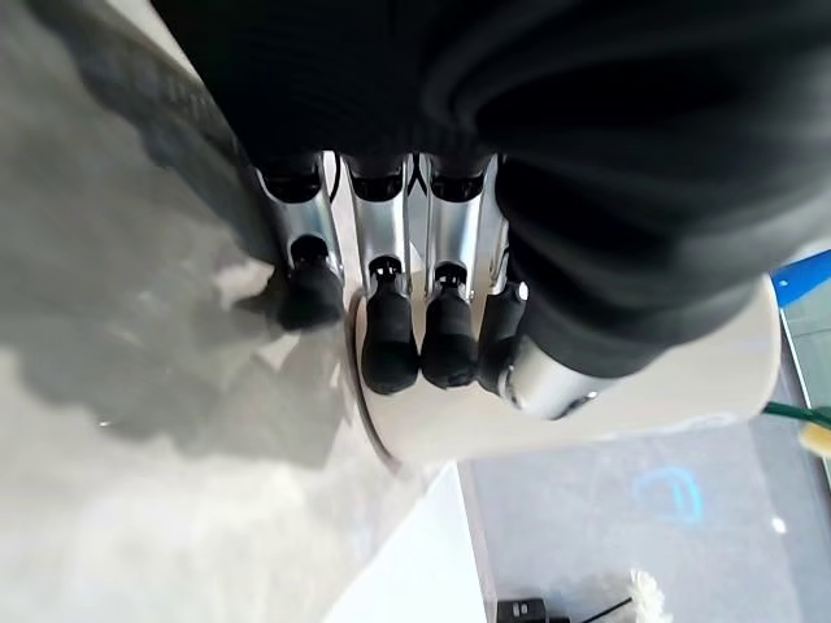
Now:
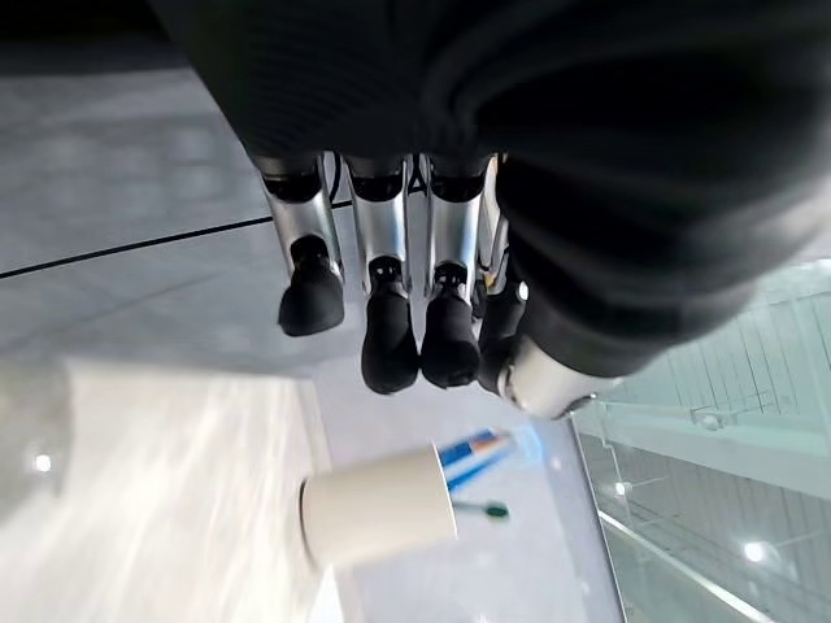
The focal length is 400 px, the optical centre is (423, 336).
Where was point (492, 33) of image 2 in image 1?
on the gripper
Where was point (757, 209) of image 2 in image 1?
on the gripper
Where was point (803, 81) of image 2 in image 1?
on the gripper
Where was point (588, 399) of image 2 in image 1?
on the gripper
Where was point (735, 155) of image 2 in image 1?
on the gripper
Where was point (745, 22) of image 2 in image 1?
on the gripper
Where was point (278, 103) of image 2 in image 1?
on the gripper
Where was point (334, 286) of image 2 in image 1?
on the gripper
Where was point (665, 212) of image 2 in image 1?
on the gripper
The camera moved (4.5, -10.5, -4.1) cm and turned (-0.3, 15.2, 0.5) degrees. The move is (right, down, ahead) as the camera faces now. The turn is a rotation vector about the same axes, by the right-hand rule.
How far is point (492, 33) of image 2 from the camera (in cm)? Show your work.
In image 1: it moves with the camera, so can't triangulate
Estimated depth ≈ 4.2 cm
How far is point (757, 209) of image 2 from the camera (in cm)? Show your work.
In image 1: it moves with the camera, so can't triangulate
Estimated depth ≈ 4.5 cm
